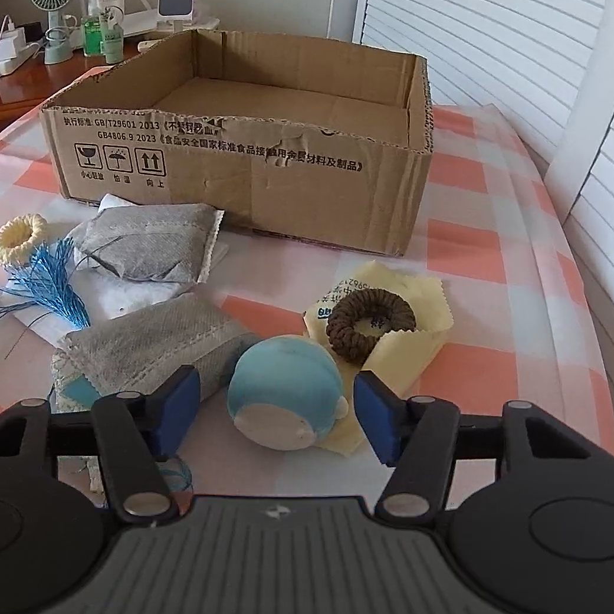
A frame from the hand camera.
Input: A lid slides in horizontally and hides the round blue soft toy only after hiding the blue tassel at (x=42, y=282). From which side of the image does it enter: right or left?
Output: left
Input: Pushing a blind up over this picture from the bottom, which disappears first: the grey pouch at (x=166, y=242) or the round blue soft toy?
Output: the round blue soft toy
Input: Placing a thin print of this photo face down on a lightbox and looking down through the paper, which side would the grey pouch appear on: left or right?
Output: right
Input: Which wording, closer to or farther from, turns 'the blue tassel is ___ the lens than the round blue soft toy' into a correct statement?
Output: farther from
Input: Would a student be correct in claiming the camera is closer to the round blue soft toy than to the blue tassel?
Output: yes
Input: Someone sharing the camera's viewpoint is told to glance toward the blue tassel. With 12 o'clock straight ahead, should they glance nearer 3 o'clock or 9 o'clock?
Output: 9 o'clock
